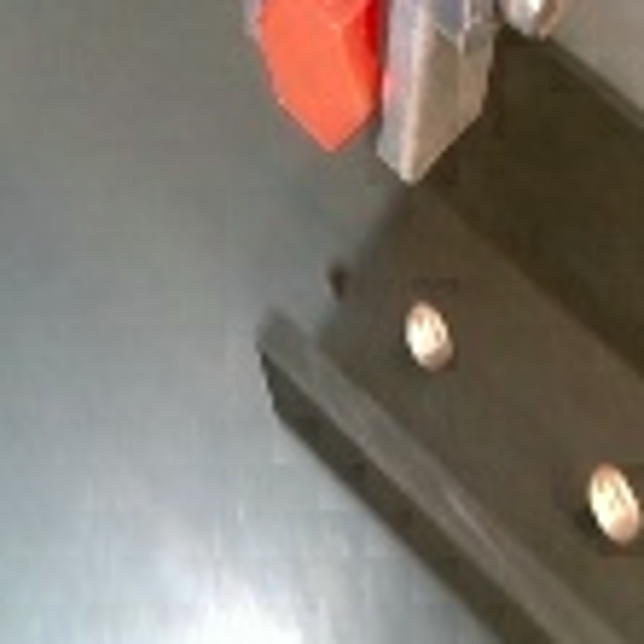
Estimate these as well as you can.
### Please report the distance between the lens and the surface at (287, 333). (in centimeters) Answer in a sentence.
The camera sees the surface at (287, 333) at a depth of 18.0 centimeters.

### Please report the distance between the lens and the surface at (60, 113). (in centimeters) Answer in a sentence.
The camera sees the surface at (60, 113) at a depth of 24.7 centimeters.

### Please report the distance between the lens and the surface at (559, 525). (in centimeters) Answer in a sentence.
The camera sees the surface at (559, 525) at a depth of 21.1 centimeters.

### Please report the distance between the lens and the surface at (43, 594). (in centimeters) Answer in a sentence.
The camera sees the surface at (43, 594) at a depth of 21.8 centimeters.

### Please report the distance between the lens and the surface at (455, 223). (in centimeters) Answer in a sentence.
The camera sees the surface at (455, 223) at a depth of 22.9 centimeters.

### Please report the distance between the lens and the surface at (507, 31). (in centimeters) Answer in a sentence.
The camera sees the surface at (507, 31) at a depth of 20.8 centimeters.

